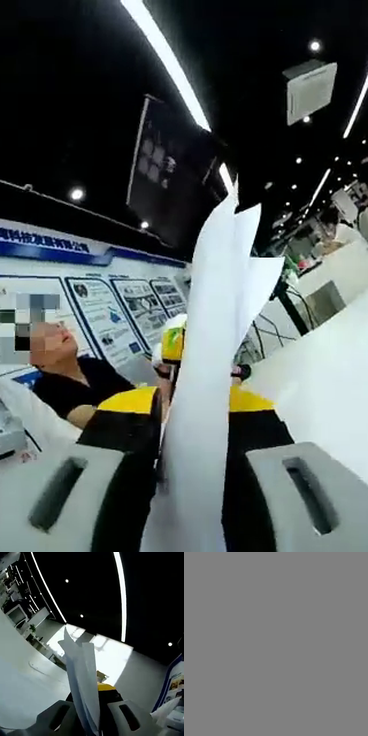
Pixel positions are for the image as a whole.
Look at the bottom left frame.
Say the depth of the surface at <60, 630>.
4.637 metres
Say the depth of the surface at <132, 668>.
2.373 metres
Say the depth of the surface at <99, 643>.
3.343 metres
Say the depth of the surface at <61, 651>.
3.579 metres
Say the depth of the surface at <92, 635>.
3.719 metres
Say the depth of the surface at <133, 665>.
2.439 metres
